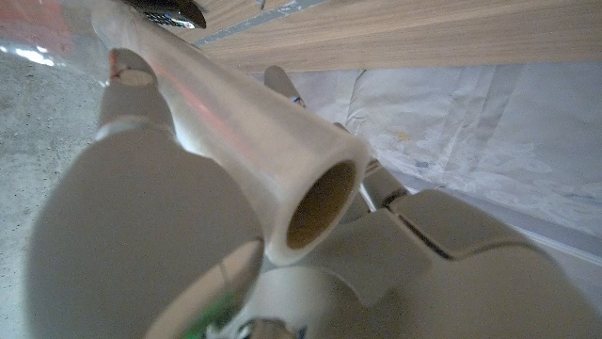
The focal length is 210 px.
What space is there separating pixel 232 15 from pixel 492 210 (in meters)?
0.449

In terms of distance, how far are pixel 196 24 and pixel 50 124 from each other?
0.616m

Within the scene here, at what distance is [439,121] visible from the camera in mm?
358

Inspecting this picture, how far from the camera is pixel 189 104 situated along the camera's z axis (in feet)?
0.279

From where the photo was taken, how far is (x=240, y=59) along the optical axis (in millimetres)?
549

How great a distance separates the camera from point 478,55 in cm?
28.3

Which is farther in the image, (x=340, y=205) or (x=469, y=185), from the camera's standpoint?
(x=469, y=185)

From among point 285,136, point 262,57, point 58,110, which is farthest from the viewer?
point 58,110

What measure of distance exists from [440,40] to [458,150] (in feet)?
0.535

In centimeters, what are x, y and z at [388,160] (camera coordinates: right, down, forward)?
(18.4, -2.6, 42.0)

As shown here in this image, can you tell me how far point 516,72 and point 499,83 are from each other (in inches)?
0.74

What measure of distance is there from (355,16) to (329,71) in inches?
11.79

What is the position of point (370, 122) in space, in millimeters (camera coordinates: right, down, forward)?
(158, -102, 448)

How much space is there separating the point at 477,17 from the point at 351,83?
11.45 inches

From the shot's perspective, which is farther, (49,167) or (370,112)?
(49,167)

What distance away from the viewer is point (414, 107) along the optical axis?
0.386 m

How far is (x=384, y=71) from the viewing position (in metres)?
0.426

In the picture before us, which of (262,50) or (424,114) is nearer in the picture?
(424,114)

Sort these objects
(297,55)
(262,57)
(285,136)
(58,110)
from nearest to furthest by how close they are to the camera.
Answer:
(285,136), (297,55), (262,57), (58,110)

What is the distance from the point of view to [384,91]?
1.398 feet

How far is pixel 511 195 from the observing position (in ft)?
0.972

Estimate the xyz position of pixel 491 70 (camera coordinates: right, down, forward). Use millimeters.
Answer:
(290, -143, 311)

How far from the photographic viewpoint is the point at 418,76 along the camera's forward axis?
1.251ft
